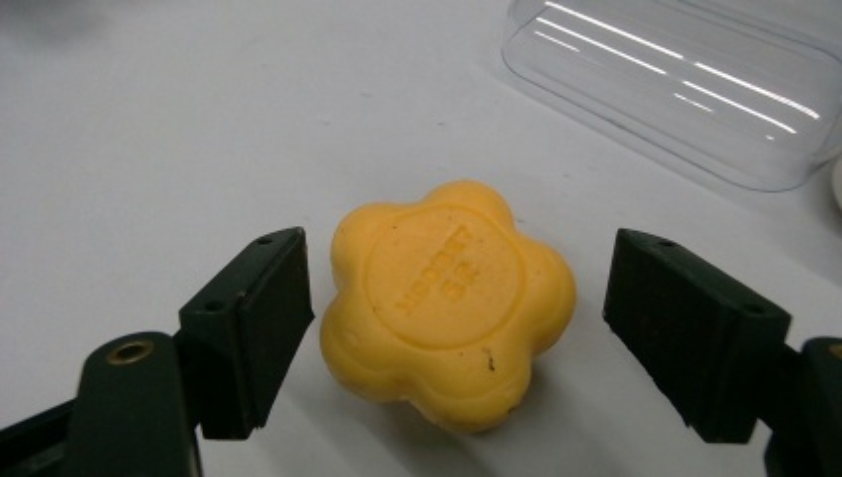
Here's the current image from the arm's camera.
**Question:** Hey, how wide's the flower-shaped yellow soap? Answer in centimeters. Digits only.
**Answer:** 5.8

